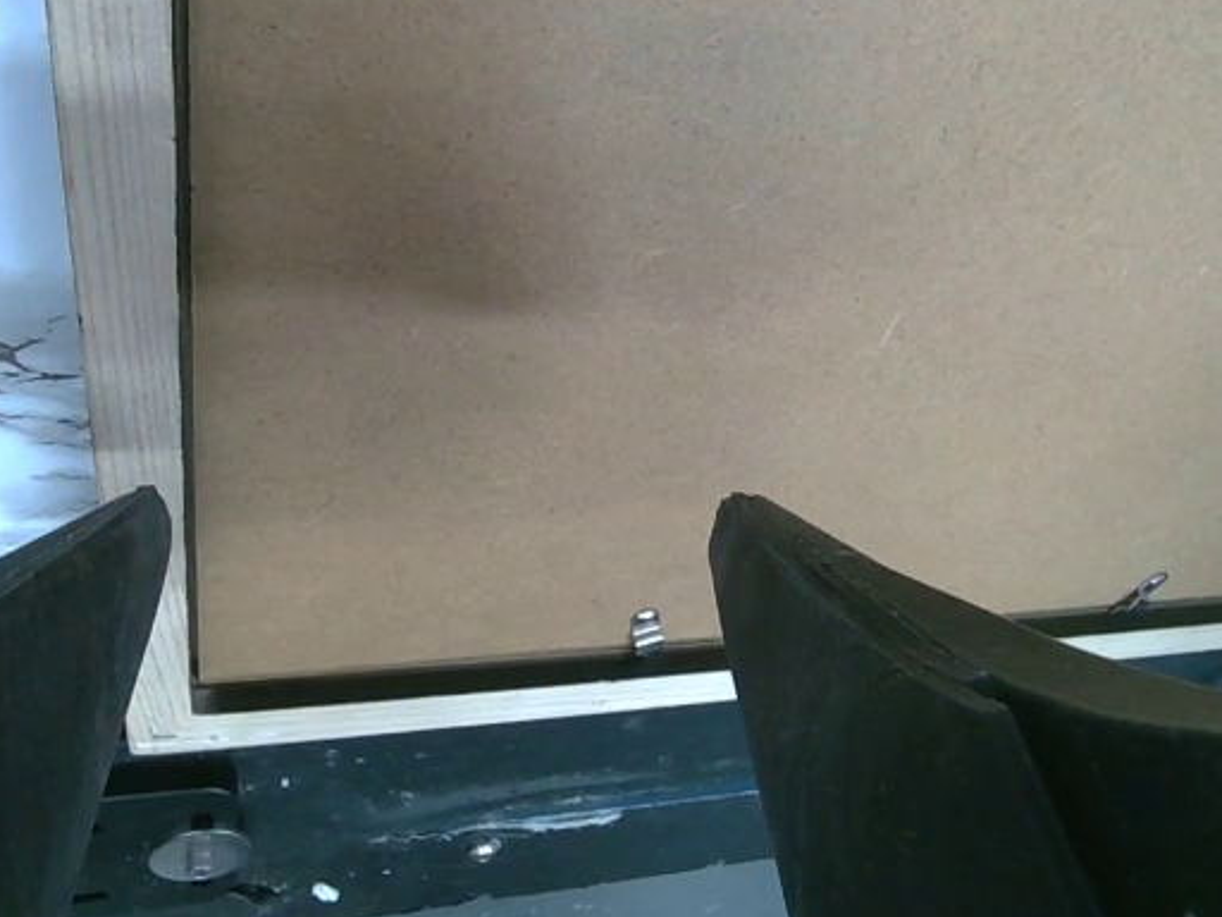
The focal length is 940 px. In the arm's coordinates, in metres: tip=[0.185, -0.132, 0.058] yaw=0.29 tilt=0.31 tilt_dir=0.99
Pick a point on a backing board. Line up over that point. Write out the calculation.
Backing board: pixel (655, 168)
Going straight down, the gripper lands at: (393, 347)
Error right in the picture ≈ 0.051 m
Error up in the picture ≈ 0.033 m
Picture right, in the arm's axes = (cos(yaw), sin(yaw)) = (cos(0.29), sin(0.29)) = (0.958, 0.286)
Picture up, in the arm's axes = (-sin(yaw), cos(yaw)) = (-0.286, 0.958)
Move = error right · picture right + error up · picture up = 0.051 · (0.958, 0.286) + 0.033 · (-0.286, 0.958) = (0.039, 0.046) m
Target = tip + move = (0.185, -0.132) + (0.039, 0.046) = (0.224, -0.086) m
Length of the move = √(0.039² + 0.046²) = 0.060 m
Lined up before the move (within 0.02 m)? 0.060 ≥ 0.02, so no
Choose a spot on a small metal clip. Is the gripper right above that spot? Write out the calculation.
Small metal clip: pixel (645, 626)
Going straight down, the gripper lands at: (393, 347)
Error right in the picture ≈ 0.065 m
Error up in the picture ≈ -0.108 m
Picture right, in the arm's axes = (cos(yaw), sin(yaw)) = (cos(0.29), sin(0.29)) = (0.958, 0.286)
Picture up, in the arm's axes = (-sin(yaw), cos(yaw)) = (-0.286, 0.958)
Move = error right · picture right + error up · picture up = 0.065 · (0.958, 0.286) + (-0.108) · (-0.286, 0.958) = (0.093, -0.085) m
Target = tip + move = (0.185, -0.132) + (0.093, -0.085) = (0.278, -0.217) m
Length of the move = √(0.093² + (-0.085)²) = 0.126 m
Lined up (within 0.02 m)? 0.126 ≥ 0.02, so no
